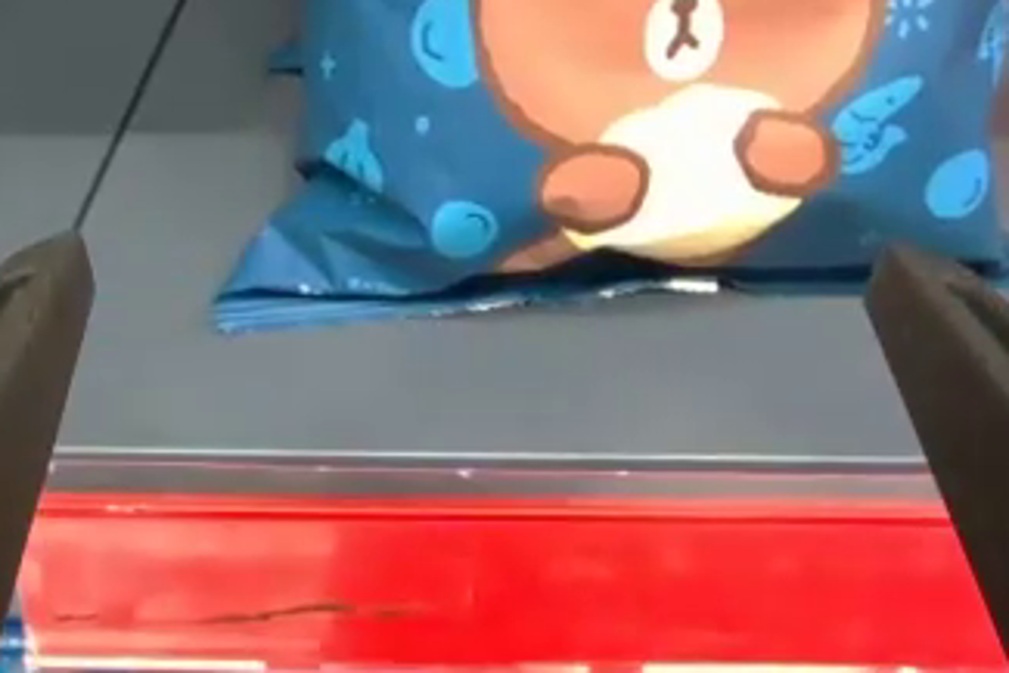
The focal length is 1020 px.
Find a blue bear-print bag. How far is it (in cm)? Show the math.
Pixel: (672, 23)
Edges: (302, 35), (1007, 35)
Span in pixels = 1007 - 302 = 705 px
Physical span: about 14.7 cm
Distance = focal length * physical span / span in pixels = 1020 * 14.7 / 705 = 21.3 cm
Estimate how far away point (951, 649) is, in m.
0.199
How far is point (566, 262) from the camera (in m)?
0.233
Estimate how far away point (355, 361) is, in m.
0.223
